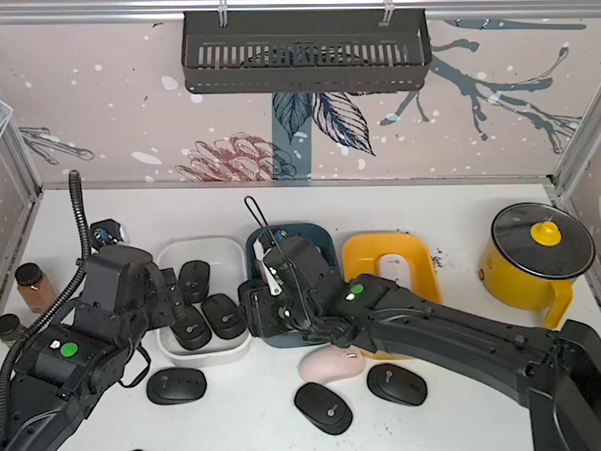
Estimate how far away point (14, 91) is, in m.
1.095
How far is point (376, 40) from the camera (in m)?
0.961
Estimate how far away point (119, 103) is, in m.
1.132
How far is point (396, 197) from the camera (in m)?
1.258
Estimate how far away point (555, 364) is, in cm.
52.1
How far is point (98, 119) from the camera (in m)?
1.159
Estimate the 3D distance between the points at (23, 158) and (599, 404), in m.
1.140
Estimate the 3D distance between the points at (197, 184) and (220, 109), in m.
0.199
